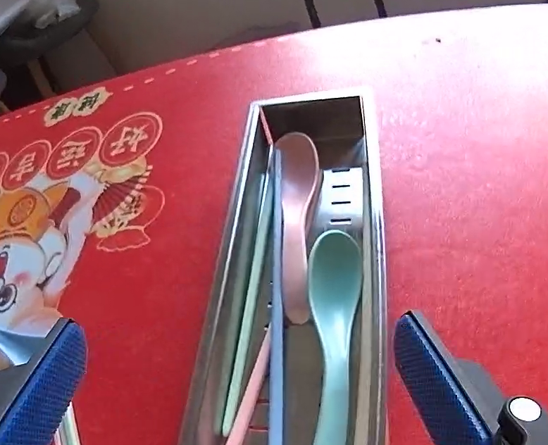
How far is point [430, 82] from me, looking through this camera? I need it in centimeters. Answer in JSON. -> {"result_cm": 37.6}
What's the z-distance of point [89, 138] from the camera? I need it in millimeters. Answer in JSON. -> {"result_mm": 448}
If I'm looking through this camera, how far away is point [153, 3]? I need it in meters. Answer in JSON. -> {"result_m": 1.104}
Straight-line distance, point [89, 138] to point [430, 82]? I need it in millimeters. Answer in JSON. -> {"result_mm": 362}
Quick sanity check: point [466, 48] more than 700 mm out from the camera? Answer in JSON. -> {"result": false}
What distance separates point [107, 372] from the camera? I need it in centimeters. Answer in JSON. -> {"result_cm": 26.6}
